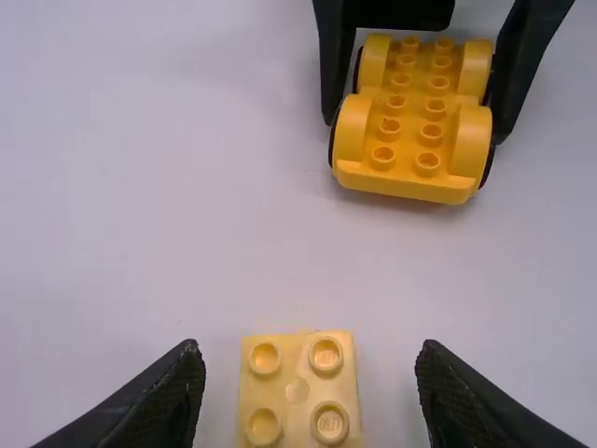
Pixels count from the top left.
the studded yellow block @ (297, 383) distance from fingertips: 0.006 m
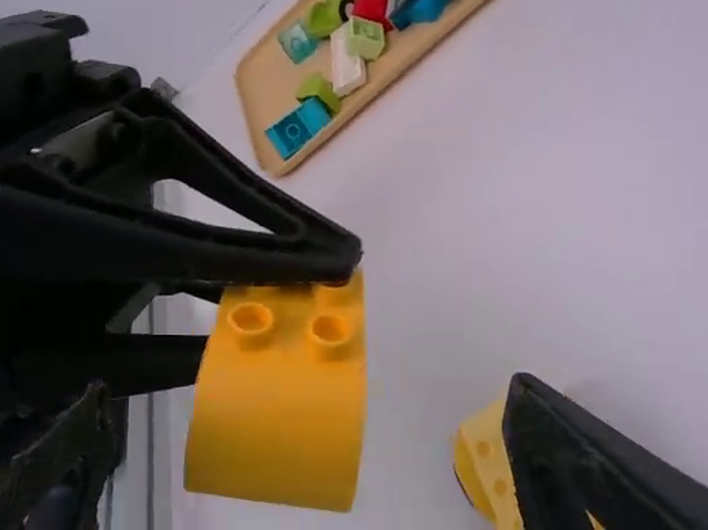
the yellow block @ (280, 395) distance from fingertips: 0.005 m
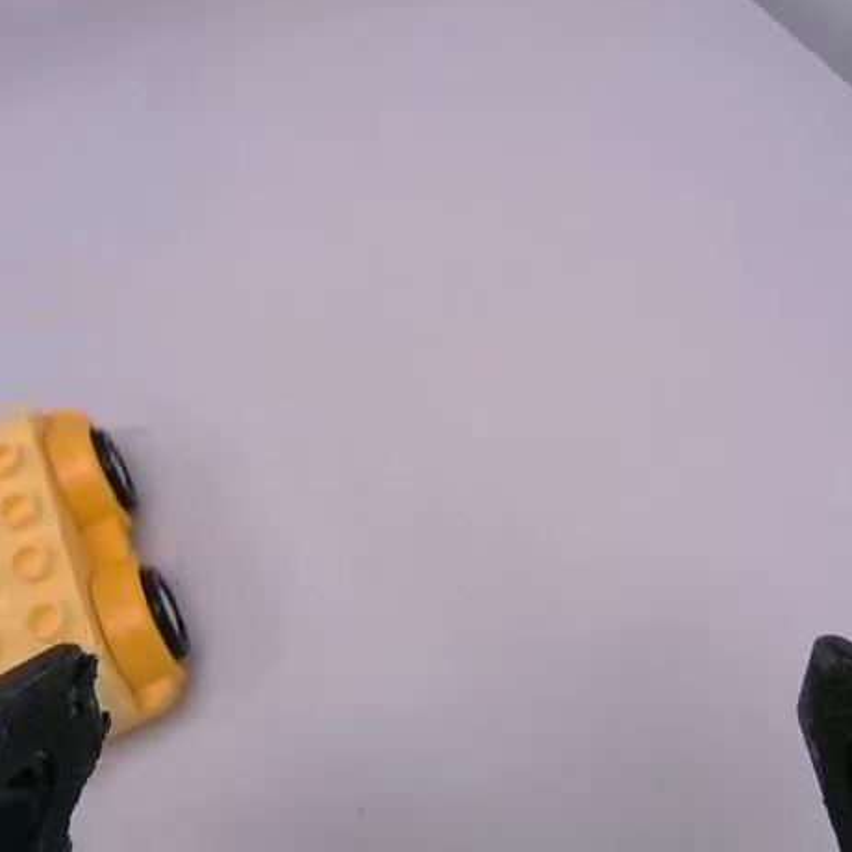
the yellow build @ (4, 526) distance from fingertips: 0.139 m
